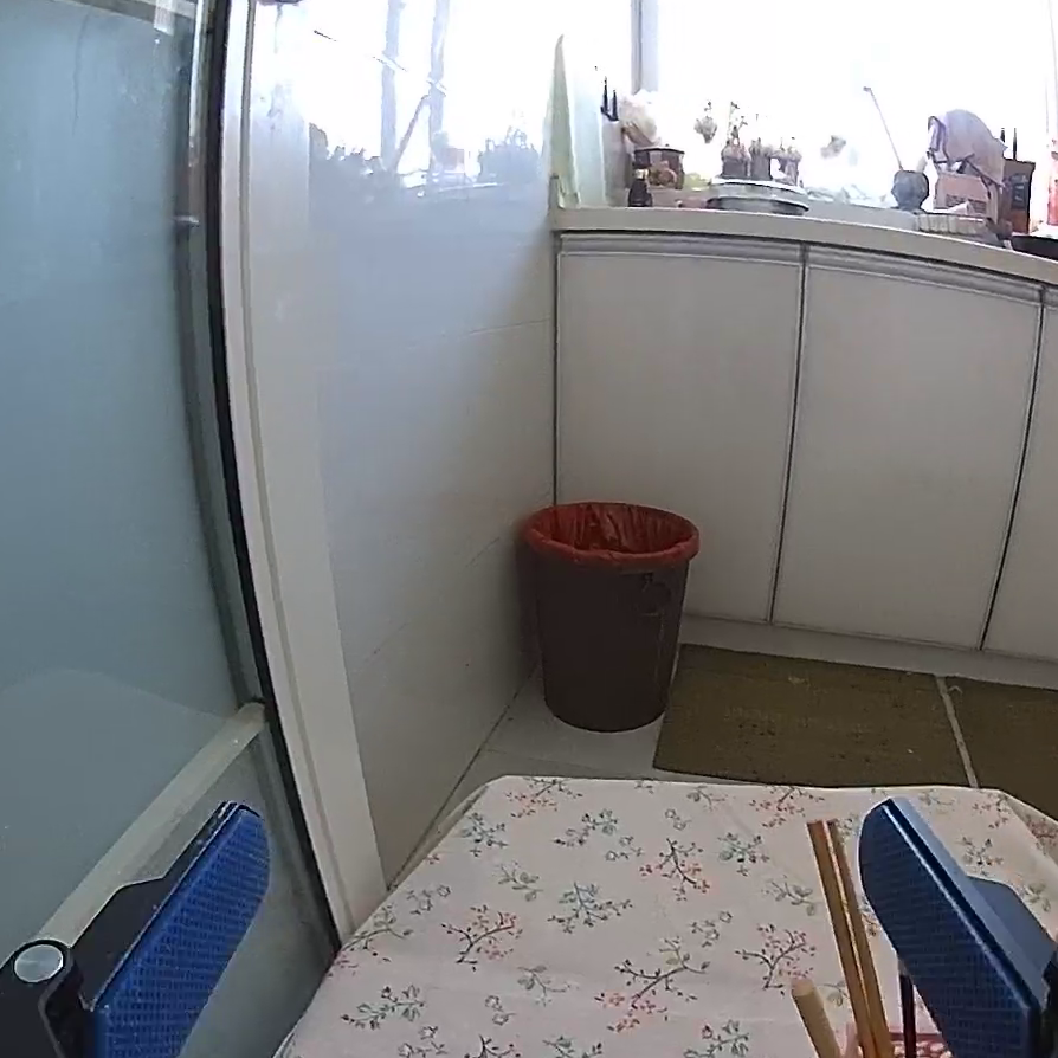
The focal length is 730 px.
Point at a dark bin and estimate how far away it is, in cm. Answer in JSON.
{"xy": [611, 563], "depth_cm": 99.4}
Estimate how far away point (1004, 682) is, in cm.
121.8
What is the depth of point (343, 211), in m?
0.541
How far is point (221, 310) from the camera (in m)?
0.288
